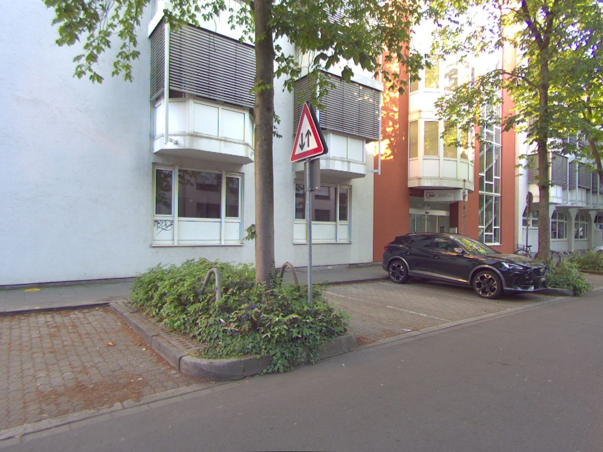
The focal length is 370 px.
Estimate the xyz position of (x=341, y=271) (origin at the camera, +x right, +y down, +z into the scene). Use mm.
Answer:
(1312, 1430, 12237)

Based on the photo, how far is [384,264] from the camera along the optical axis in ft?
38.5

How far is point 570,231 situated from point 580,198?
328 cm

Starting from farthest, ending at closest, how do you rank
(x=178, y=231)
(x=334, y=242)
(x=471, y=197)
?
1. (x=471, y=197)
2. (x=334, y=242)
3. (x=178, y=231)

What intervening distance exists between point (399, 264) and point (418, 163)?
22.0 feet

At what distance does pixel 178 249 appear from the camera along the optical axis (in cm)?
1013

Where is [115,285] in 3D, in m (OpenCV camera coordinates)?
(-4.35, 1.33, 8.52)

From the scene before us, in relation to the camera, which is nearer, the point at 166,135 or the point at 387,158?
the point at 166,135

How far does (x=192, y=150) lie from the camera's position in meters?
9.68

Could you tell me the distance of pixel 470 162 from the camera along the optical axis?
18065mm

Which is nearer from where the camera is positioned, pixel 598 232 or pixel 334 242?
pixel 334 242

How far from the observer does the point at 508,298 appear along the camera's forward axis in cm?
909

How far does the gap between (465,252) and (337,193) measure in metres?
7.07

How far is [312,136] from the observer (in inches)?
192

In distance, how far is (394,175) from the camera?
53.6 ft

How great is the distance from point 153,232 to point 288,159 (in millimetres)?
5873

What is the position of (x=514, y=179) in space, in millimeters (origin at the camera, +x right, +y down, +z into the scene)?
(13178, -2757, 23439)

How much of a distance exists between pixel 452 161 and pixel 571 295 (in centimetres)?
853

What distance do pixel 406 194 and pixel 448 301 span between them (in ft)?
37.7

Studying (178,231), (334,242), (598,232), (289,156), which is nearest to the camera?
(289,156)

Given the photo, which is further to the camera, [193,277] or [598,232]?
[598,232]

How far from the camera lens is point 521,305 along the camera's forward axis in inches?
322

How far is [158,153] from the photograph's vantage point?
975 cm
